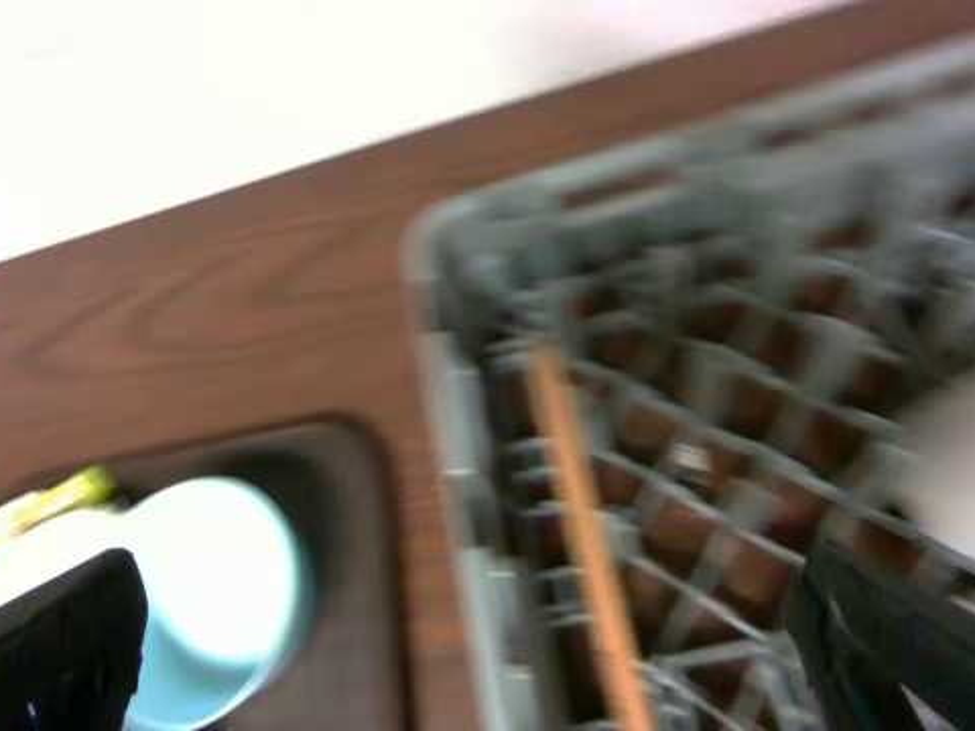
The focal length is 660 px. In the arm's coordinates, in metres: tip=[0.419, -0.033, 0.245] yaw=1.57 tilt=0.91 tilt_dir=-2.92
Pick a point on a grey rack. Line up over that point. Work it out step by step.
Grey rack: pixel (776, 262)
Spot straight below the gripper: (599, 659)
Gap right in the picture ≈ 0.111 m
Gap up in the picture ≈ 0.195 m
Picture right, in the arm's axes = (cos(yaw), sin(yaw)) = (cos(1.57), sin(1.57)) = (0.001, 1.000)
Picture up, in the arm's axes = (-sin(yaw), cos(yaw)) = (-1.000, 0.001)
Move = gap right × picture right + gap up × picture up = 0.111 × (0.001, 1.000) + 0.195 × (-1.000, 0.001) = (-0.195, 0.111) m
Goal = tip + move = (0.419, -0.033) + (-0.195, 0.111) = (0.224, 0.078) m
Distance to move = √((-0.195)² + 0.111²) = 0.224 m
Already lined up (within 0.02 m)? 0.224 ≥ 0.02, so no
